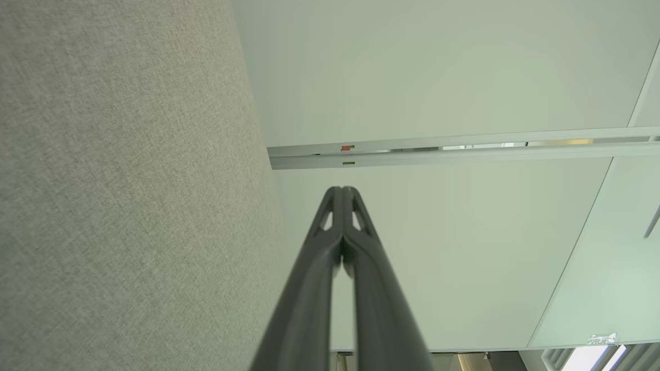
Between point 632,92 and point 86,196, which is nearer the lens?
point 86,196

I want to know how far point 626,133 is from the camera. No need to be exact. Write numbers in words.
sixty-seven centimetres

How far from the camera would you say point 214,300 is? No need to be exact. Write numbers in words.
twenty-six centimetres

Point 412,108 — depth? No need to be exact. Write numbers in words.
seventy centimetres

How much distance separates the camera from point 99,85? No need to be exact. Write numbers in words.
sixteen centimetres

Estimate the camera's range to point 616,72. No need to be exact. Write numbers in words.
sixty-one centimetres

